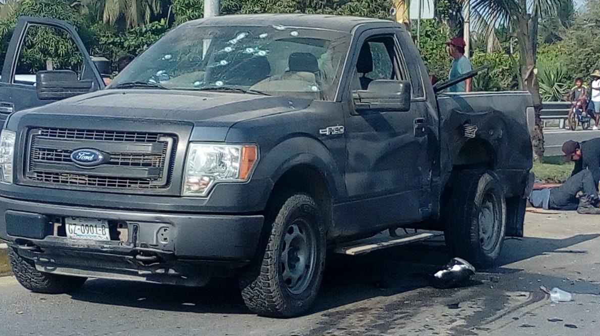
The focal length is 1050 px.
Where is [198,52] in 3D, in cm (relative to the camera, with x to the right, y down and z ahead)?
(-71, -81, 734)

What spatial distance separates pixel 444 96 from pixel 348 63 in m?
1.40

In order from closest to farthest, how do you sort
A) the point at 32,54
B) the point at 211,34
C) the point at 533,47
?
the point at 211,34, the point at 533,47, the point at 32,54

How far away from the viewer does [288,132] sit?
20.7 ft

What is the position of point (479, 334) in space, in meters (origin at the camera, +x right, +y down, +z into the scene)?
(1.08, 1.00, 6.31)

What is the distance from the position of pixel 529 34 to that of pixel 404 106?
10.2 m

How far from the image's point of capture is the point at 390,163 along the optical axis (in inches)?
288

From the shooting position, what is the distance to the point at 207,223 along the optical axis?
5.86 meters

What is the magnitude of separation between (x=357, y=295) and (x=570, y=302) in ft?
4.89

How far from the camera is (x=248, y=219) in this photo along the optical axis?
5.98 m

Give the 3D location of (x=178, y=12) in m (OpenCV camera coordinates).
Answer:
(-3.64, -4.64, 31.30)

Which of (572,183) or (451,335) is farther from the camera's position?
(572,183)

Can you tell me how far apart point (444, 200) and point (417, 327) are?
2.28 metres

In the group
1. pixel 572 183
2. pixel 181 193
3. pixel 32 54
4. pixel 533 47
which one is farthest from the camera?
pixel 32 54

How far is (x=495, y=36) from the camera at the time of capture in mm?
23718

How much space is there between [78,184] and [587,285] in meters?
4.04

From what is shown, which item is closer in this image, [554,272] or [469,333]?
[469,333]

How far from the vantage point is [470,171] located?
8.65 meters

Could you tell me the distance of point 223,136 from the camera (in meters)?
5.92

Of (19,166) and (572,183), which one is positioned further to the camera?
(572,183)

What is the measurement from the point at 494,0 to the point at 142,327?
1091cm

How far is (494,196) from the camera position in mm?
8888

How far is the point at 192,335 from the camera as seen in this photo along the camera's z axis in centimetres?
604
